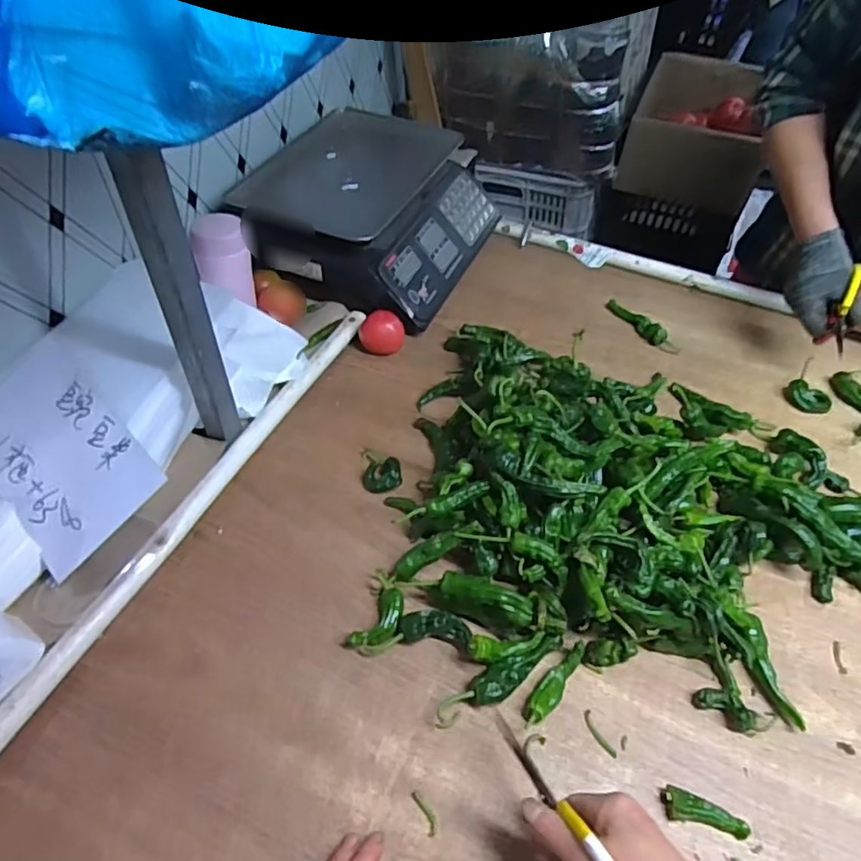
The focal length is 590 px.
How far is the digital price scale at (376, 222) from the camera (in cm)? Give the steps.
Opposite edges: (232, 187), (432, 321)
Real size ≈ 37.1 cm
Apparent size = √((432 - 232)² + (321 - 187)²) = 241 px
Depth = focal length · real size / apparent size = 590 · 37.1 / 241 = 90.8 cm
